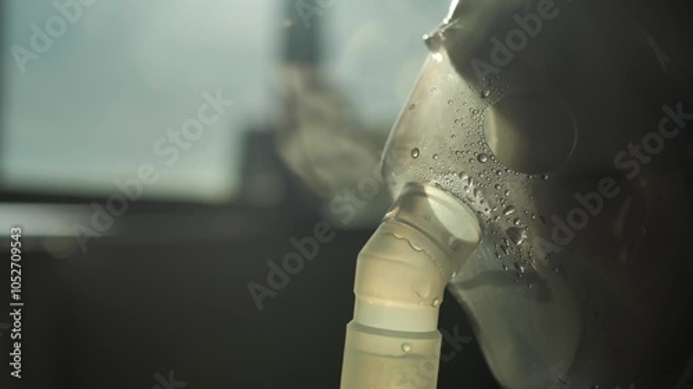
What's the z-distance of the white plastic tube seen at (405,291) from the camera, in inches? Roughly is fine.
11
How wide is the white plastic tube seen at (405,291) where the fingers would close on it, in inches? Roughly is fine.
1
